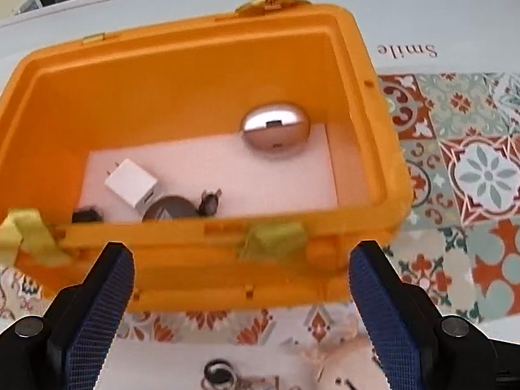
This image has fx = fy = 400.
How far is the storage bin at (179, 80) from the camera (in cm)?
32.3
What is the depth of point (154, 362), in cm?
28.3
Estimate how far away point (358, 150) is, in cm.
23.6
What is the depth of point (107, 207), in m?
0.368
